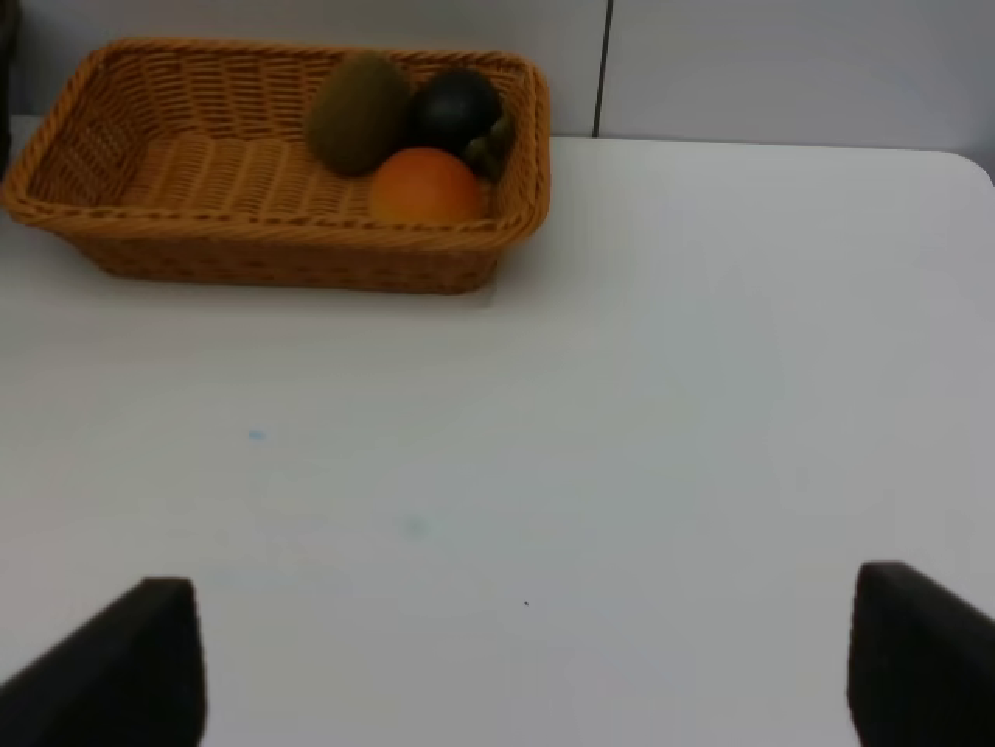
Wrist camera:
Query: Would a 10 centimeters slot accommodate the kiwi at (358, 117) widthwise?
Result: yes
